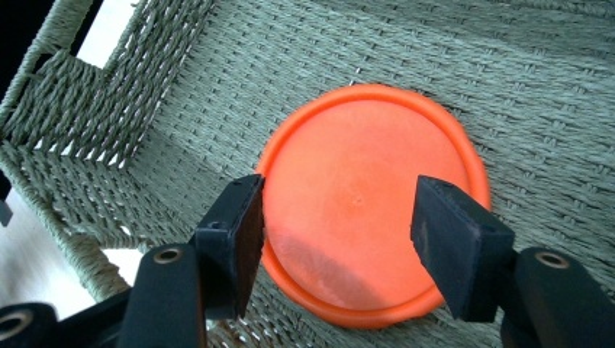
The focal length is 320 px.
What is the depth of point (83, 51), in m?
0.43
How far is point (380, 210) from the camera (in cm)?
19.2
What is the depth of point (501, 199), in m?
0.18
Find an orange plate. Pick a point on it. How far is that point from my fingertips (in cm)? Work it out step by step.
Where the fingertips would meet: pixel (331, 192), depth ~ 11.2 cm
Orange plate: pixel (366, 196), depth ~ 19.7 cm
Ahead = object depth - fingertip depth = 19.7 - 11.2 = 8.5 cm
Right of the fingertips ~ 2.8 cm
Down from the fingertips ~ 0.8 cm
Total distance = sqrt(ahead**2 + right**2 + down**2) = sqrt(8.5**2 + 2.8**2 + 0.8**2) = 9.0 cm
